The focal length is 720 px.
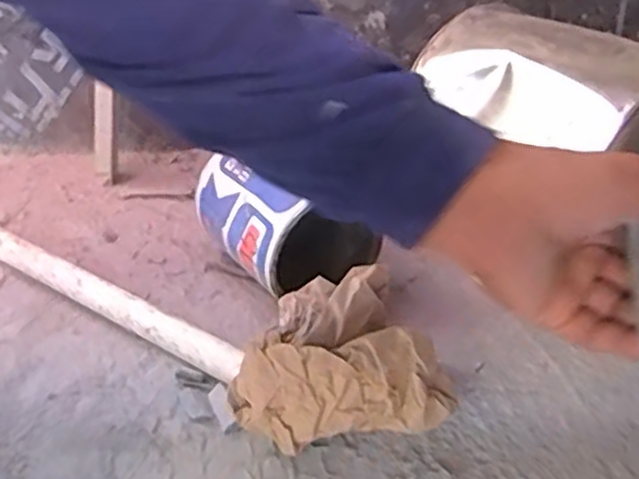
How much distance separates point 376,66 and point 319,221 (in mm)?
258

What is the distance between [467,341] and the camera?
534 millimetres

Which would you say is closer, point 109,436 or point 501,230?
point 501,230

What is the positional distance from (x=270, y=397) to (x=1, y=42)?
0.514m

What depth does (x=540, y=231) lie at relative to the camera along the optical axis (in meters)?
0.356

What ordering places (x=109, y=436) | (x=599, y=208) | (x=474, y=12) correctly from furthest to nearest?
(x=474, y=12) → (x=109, y=436) → (x=599, y=208)

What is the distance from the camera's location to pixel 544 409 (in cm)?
48.0

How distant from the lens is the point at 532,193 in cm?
35.3

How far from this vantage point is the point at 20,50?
0.721m

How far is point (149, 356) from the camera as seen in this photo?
0.532 m

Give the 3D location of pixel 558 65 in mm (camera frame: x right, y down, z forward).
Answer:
(173, -127, 542)

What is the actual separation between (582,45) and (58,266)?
440 mm

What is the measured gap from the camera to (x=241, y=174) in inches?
21.89

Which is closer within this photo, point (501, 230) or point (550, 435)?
point (501, 230)

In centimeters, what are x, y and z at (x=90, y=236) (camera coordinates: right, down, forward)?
(-21.4, -0.3, 66.3)

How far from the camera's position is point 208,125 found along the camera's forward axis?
358 millimetres

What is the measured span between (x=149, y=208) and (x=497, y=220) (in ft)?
1.406

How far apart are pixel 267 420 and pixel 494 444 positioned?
0.145 metres

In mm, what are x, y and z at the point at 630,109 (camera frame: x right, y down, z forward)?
(203, -85, 490)

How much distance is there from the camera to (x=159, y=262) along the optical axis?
62.6cm

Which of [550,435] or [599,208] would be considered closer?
[599,208]

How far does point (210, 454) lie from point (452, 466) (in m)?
0.150

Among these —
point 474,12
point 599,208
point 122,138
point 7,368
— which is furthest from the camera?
point 122,138
